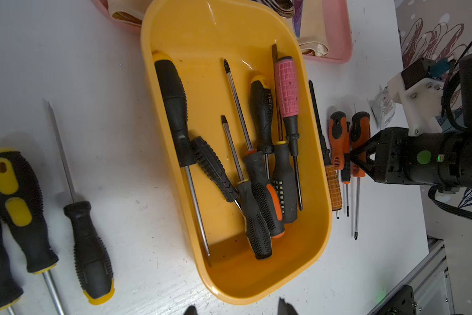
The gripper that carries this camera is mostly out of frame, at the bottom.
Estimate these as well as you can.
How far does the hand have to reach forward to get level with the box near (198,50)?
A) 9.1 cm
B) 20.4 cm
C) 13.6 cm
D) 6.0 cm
B) 20.4 cm
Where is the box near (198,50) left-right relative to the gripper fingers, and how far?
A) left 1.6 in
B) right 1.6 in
A) left 1.6 in
